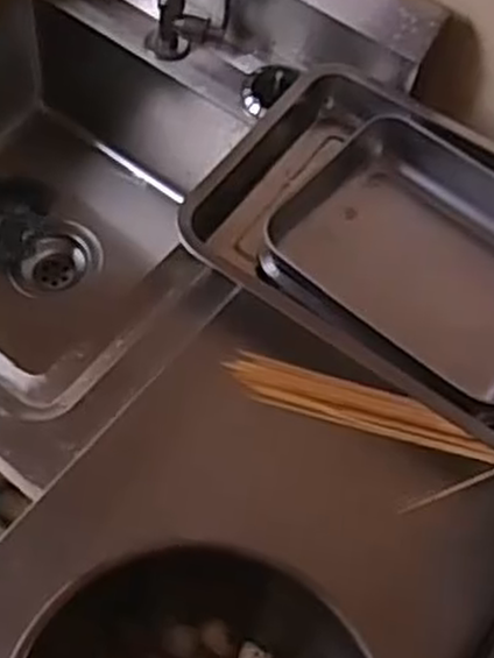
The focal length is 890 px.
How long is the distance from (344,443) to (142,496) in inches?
6.91

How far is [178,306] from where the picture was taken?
80.4 cm

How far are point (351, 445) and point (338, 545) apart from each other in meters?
0.08

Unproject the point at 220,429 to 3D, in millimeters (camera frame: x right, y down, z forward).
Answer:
(-24, 86, 764)

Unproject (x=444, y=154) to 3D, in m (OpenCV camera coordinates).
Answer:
(0.179, -0.162, 0.860)

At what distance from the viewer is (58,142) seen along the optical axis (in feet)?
3.63

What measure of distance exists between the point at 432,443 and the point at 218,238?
259mm

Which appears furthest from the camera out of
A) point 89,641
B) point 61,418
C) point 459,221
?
point 459,221

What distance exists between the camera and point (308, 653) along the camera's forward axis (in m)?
0.66

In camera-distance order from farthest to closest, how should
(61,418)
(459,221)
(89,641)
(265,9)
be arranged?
(265,9), (459,221), (61,418), (89,641)

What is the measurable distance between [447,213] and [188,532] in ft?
1.23

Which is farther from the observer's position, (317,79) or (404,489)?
(317,79)

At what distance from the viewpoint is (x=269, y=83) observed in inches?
36.57

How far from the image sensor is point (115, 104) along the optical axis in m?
1.11

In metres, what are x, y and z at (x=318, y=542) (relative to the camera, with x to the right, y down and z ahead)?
(0.058, 0.179, 0.761)

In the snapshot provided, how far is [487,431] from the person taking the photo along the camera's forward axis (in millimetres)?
741

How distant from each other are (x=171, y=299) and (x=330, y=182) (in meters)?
0.19

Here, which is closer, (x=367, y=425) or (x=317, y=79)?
(x=367, y=425)

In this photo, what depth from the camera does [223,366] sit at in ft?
2.53

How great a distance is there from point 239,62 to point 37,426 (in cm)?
47.8

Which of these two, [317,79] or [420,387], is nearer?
[420,387]

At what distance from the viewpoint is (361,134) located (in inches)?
33.81

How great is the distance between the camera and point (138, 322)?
2.618ft
